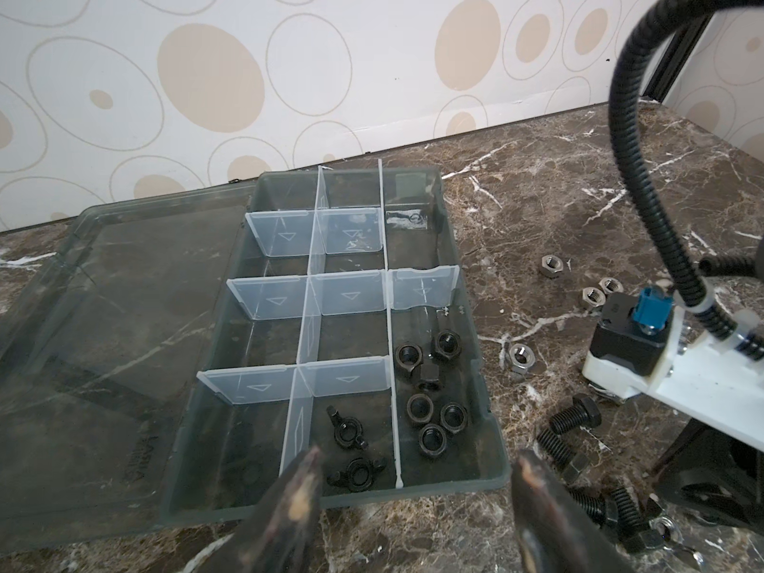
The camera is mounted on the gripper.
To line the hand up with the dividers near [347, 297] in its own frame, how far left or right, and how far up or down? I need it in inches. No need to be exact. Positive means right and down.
(-2, 2)
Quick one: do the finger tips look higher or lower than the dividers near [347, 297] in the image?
lower
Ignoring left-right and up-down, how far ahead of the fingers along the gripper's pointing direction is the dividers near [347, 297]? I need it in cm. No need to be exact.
19
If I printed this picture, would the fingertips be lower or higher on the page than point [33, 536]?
higher
